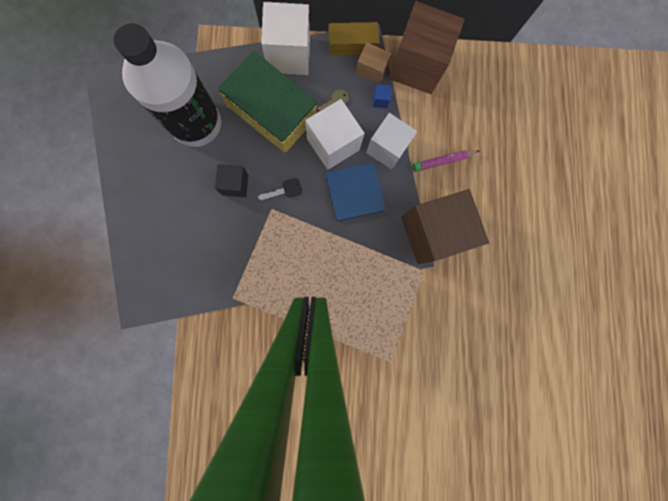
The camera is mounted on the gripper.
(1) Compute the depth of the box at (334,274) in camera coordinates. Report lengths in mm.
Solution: 345 mm
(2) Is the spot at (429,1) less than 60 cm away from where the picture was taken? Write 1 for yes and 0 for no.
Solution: 0
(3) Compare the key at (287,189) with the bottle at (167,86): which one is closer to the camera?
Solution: the bottle
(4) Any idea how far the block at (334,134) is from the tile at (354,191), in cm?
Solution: 7.6 cm
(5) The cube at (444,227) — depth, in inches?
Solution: 14.1 in
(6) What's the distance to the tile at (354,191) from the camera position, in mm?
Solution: 418 mm
